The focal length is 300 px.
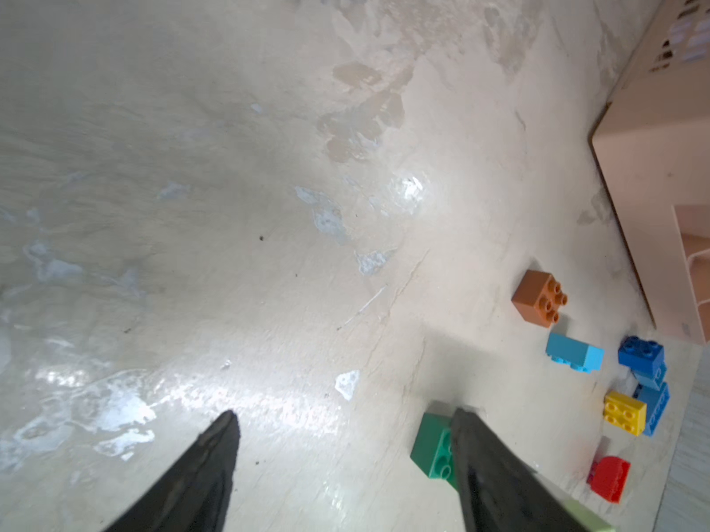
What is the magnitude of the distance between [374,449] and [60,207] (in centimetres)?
19.4

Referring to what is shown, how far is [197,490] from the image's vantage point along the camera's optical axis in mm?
70

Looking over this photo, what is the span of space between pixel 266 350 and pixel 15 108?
12.2 centimetres

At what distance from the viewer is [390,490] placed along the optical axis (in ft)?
0.663

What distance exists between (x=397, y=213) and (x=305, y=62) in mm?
86

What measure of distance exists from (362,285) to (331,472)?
10.4 cm

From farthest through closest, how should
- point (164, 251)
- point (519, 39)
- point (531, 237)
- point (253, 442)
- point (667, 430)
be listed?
point (667, 430), point (531, 237), point (519, 39), point (253, 442), point (164, 251)

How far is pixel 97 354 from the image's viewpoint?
0.377 ft

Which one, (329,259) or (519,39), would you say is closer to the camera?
(329,259)

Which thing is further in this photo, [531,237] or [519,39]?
[531,237]

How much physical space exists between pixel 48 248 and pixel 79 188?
2.3 cm

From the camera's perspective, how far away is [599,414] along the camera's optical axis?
35.8 cm

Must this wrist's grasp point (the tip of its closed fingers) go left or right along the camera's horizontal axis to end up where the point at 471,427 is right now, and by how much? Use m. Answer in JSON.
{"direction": "right", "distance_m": 0.036}

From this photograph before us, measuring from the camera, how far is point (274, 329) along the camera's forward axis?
14.8 cm

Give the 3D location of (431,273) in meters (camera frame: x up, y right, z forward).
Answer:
(-0.004, 0.049, 0.196)

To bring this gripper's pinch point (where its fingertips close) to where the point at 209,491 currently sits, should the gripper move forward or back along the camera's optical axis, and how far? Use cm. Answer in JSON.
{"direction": "back", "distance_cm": 2.0}

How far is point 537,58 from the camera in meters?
0.221

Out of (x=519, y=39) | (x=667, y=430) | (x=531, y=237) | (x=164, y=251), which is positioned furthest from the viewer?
(x=667, y=430)

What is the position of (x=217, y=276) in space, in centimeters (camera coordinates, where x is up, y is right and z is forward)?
(-0.4, -6.1, 13.2)

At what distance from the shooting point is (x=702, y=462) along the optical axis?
55.3 centimetres

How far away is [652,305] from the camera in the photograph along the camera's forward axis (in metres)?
0.363

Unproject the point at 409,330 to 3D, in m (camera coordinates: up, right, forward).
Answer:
(-0.039, 0.035, 0.193)

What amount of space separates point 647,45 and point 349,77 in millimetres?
335

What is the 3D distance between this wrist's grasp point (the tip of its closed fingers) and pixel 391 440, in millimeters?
118

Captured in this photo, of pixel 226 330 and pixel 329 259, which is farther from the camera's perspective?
pixel 329 259

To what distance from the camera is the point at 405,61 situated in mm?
165

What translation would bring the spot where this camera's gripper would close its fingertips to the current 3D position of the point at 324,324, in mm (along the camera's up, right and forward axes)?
(18, -16, 66)
